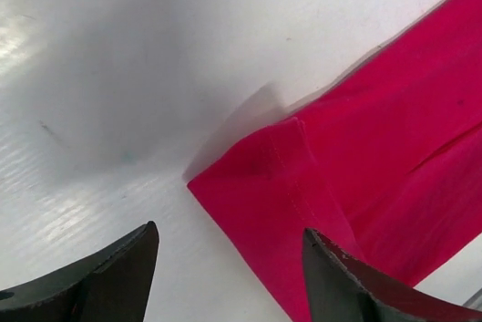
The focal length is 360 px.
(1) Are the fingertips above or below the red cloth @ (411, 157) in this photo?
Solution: below
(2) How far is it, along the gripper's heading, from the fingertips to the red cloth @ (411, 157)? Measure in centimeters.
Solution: 10
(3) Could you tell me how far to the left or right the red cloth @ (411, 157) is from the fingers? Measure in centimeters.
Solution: 13 to the right
